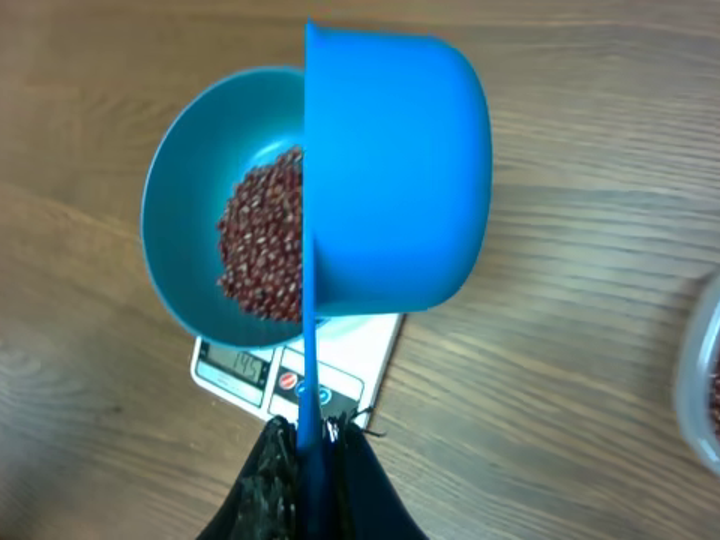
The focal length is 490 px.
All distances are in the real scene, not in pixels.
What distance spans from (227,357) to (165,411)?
3.62 inches

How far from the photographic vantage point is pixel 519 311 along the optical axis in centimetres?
32.4

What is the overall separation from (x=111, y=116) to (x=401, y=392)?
1.270ft

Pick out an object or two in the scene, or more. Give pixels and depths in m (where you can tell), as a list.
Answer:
- scoop [393, 171]
- scale [245, 365]: 0.374 m
- tub [695, 374]: 0.227 m
- beans [260, 239]: 0.319 m
- bowl [176, 210]: 0.330 m

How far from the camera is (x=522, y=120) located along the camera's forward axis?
1.092 feet

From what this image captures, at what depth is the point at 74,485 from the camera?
1.460 ft

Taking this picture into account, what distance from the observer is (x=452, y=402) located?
33.3 cm

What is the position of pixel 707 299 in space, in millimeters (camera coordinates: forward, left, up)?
(232, -159, -13)

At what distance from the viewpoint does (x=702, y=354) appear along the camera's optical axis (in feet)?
0.740

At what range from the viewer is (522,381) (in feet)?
1.048

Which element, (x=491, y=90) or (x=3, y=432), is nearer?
(x=491, y=90)

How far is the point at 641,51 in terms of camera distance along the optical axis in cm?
31.2

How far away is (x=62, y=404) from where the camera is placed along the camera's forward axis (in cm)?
45.9

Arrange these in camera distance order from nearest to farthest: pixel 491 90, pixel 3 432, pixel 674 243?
pixel 674 243 < pixel 491 90 < pixel 3 432

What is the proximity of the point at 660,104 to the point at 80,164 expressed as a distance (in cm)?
50.1

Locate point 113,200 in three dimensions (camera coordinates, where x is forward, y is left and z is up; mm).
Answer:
(458, 241, 68)

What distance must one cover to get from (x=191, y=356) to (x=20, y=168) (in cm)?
31.5

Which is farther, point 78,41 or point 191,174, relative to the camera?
point 78,41
